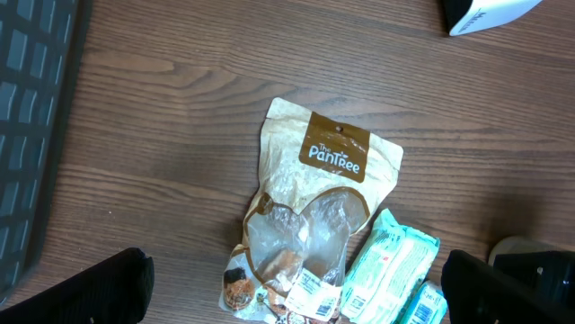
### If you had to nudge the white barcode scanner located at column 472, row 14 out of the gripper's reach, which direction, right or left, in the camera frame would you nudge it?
Right.

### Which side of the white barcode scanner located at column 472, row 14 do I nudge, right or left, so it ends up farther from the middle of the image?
Left.

